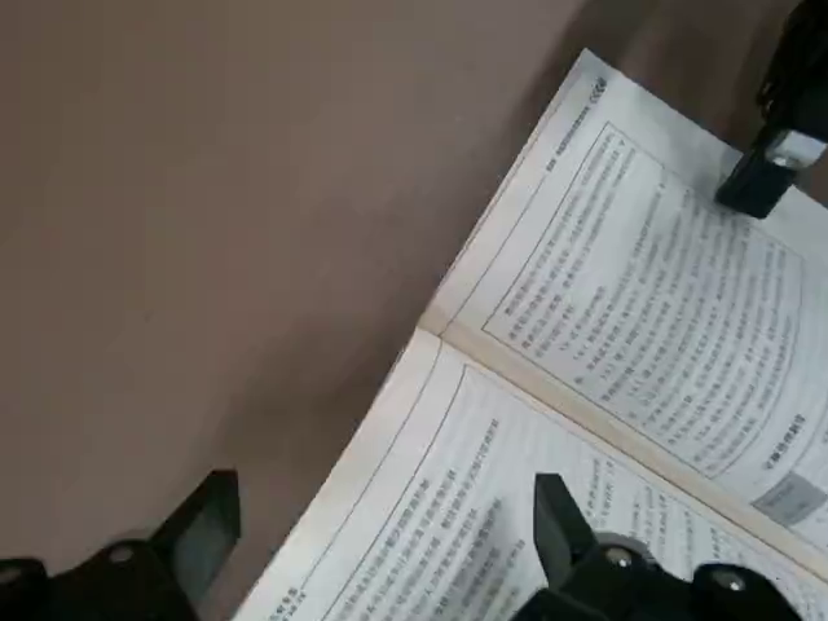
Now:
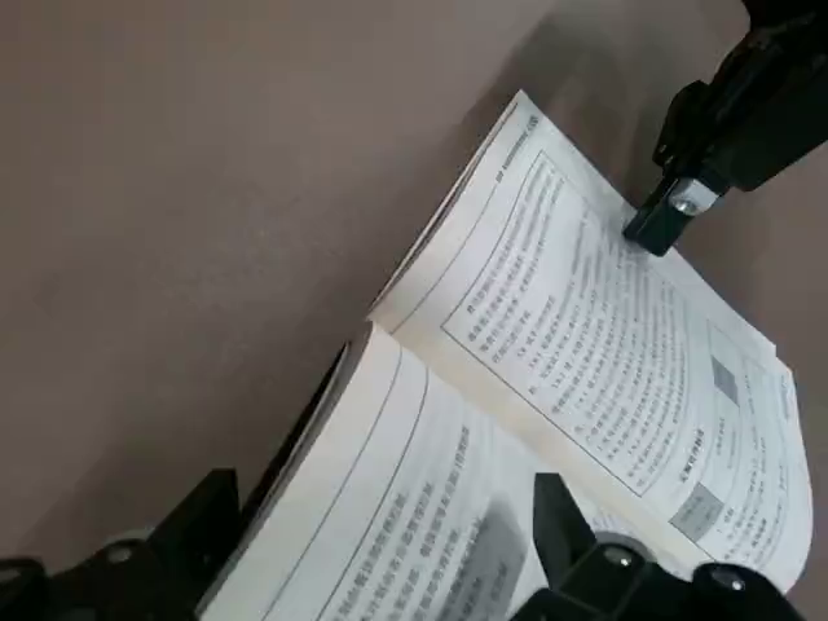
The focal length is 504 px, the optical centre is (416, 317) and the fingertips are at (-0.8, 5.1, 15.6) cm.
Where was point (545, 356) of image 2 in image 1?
[592, 348]
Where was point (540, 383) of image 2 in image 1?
[586, 374]
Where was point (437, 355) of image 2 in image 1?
[480, 354]
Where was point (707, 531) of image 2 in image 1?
[803, 518]
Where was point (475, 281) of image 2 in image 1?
[514, 282]
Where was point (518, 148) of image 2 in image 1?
[577, 126]
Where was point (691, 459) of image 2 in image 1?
[781, 447]
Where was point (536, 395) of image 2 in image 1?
[582, 384]
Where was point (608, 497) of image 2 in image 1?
[671, 476]
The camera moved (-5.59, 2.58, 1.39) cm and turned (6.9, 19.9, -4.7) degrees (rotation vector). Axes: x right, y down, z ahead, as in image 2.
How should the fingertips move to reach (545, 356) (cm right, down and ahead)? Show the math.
Match in image 1: (592, 348)
Lens distortion: small
Without the rotation = (592, 348) rotated by (-6.9, -19.9, 4.7) degrees = (406, 414)
Parallax in x = 406 - 545 = -139 px
Pixels from centre = 406 - 416 = -10 px
Depth = (focal length × move right - pixels from centre × move ahead) / parallax = (504 × (-5.59) - (-10) × 1.39) / (-139) = (-2817.36 - (-13.9)) / (-139) = -2803.46 / (-139) = 20.2 cm
Right of the camera = (x - centre x) × depth / focal length = (545 - 416) × 20.2 / 504 = 5.2 cm
Down from the camera = (y - centre y) × depth / focal length = (356 - 317) × 20.2 / 504 = 1.6 cm
Offset = (right, down, depth) - fingertips = (5.2, 1.6, 20.2) - (-0.8, 5.1, 15.6) = (6.0, -3.5, 4.6) cm
Between the fingers? no
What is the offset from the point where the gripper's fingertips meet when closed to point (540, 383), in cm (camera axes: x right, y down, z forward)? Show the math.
Match in image 1: (586, 374)
Lens distortion: small
Without the rotation = (586, 374) rotated by (-6.9, -19.9, 4.7) degrees = (399, 439)
Parallax in x = 399 - 540 = -141 px
Pixels from centre = 399 - 416 = -17 px
Depth = (focal length × move right - pixels from centre × move ahead) / parallax = (504 × (-5.59) - (-17) × 1.39) / (-141) = (-2817.36 - (-23.63)) / (-141) = -2793.73 / (-141) = 19.8 cm
Right of the camera = (x - centre x) × depth / focal length = (540 - 416) × 19.8 / 504 = 4.9 cm
Down from the camera = (y - centre y) × depth / focal length = (383 - 317) × 19.8 / 504 = 2.6 cm
Offset = (right, down, depth) - fingertips = (4.9, 2.6, 19.8) - (-0.8, 5.1, 15.6) = (5.7, -2.5, 4.2) cm
Between the fingers? no
